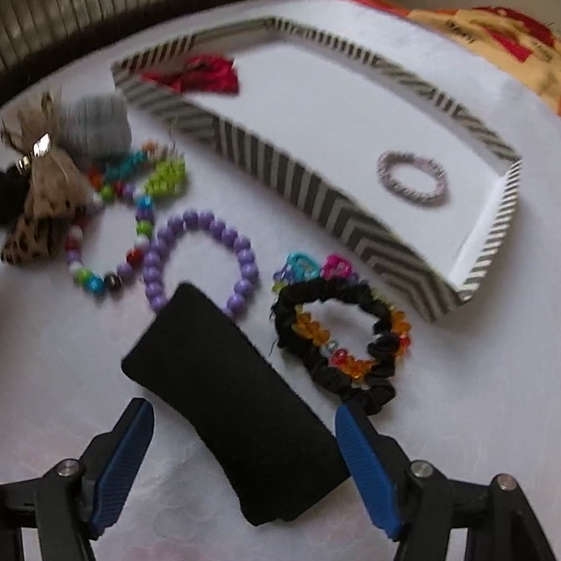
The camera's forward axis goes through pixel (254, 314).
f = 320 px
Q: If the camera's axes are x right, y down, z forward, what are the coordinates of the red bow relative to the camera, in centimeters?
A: (-3.4, -22.9, 22.3)
